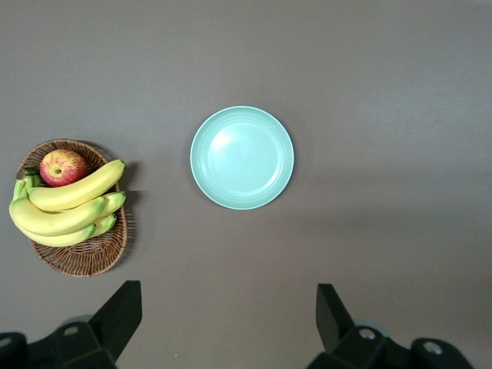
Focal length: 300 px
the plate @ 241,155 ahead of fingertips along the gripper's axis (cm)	43.1
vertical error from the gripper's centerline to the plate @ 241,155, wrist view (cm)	8.8 up
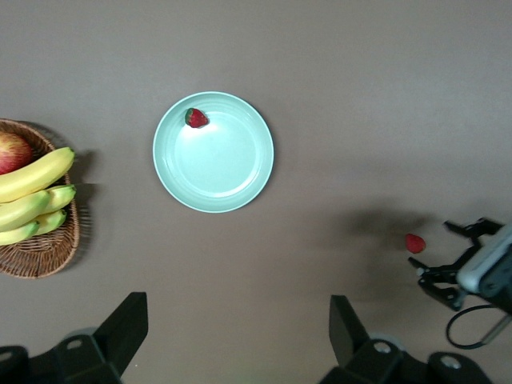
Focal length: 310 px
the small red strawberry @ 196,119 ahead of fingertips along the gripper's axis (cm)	34.3
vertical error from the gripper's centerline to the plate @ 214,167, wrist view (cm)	7.7 up
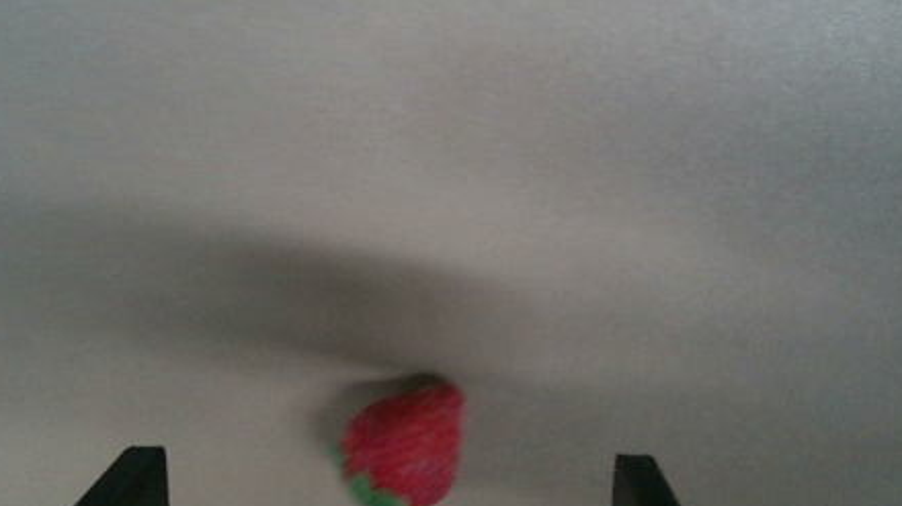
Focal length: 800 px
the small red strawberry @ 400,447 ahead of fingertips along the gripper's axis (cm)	3.7
